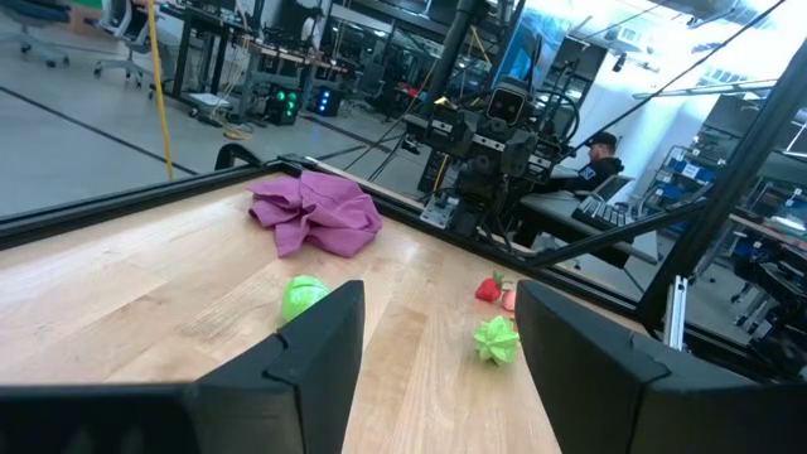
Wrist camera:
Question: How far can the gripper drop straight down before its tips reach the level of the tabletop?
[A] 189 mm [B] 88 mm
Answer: A

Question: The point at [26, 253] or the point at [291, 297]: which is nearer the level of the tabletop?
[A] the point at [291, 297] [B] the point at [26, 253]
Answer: B

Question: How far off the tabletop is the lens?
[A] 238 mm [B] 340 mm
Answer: A

